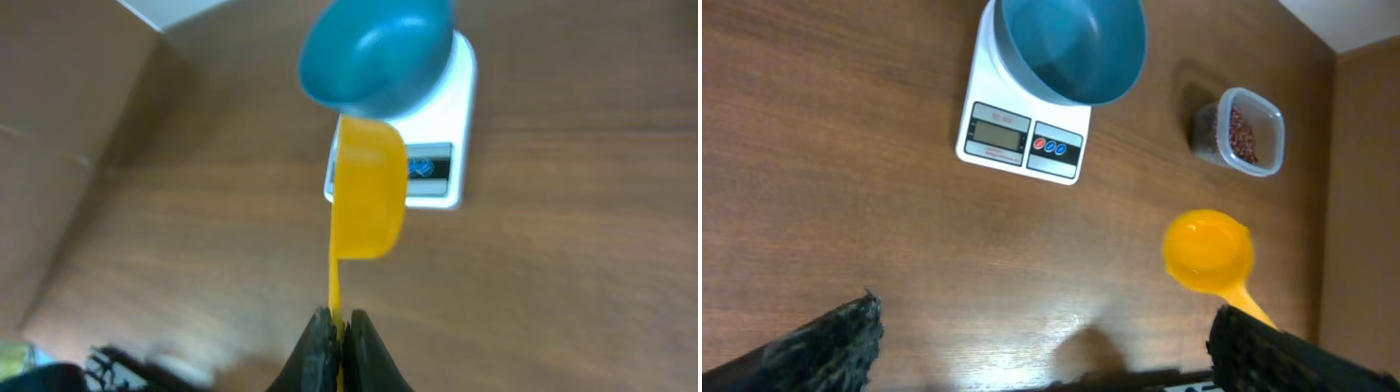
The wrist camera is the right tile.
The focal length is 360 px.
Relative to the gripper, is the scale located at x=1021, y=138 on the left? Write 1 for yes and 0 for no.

1

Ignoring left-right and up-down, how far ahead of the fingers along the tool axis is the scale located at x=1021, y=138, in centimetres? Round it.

31

